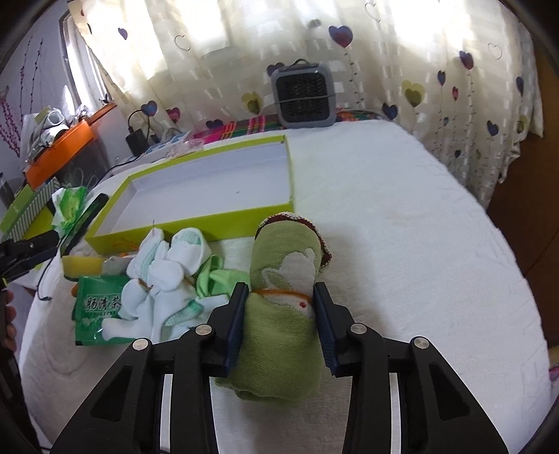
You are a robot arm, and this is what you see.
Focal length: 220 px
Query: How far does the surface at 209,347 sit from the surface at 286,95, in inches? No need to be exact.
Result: Roughly 16 in.
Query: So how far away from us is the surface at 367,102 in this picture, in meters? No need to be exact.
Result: Roughly 0.45 m.
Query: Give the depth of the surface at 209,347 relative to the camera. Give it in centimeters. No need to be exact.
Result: Roughly 7 cm.
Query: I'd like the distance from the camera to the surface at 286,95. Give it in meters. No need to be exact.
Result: Roughly 0.35 m.
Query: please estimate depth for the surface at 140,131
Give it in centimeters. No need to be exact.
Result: Roughly 44 cm.
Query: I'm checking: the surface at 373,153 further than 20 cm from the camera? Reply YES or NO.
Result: YES.
